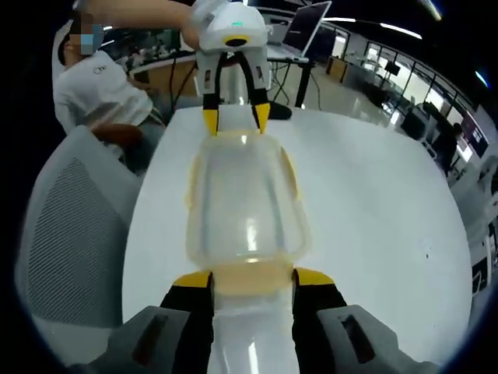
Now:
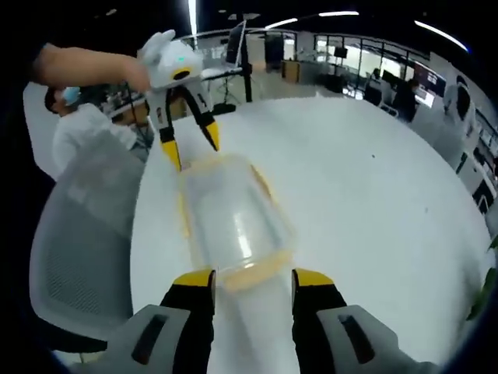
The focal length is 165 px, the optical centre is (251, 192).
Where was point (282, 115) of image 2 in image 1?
[350, 151]
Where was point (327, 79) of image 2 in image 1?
[372, 89]
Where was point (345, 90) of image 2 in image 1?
[385, 106]
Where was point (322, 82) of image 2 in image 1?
[365, 90]
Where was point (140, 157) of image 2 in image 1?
[149, 138]
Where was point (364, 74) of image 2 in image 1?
[409, 97]
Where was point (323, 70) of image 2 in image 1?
[369, 79]
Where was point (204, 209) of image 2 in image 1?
[228, 324]
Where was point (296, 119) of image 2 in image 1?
[366, 165]
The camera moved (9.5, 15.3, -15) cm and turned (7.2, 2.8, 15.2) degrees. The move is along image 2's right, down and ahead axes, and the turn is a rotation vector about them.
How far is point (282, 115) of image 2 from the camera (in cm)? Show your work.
Same point in image 1: (350, 151)
Lens distortion: too large to triangulate
Estimated depth ≈ 53.0 cm
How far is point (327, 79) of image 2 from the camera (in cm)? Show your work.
Same point in image 1: (372, 89)
Lens distortion: too large to triangulate
Estimated depth ≈ 354.6 cm
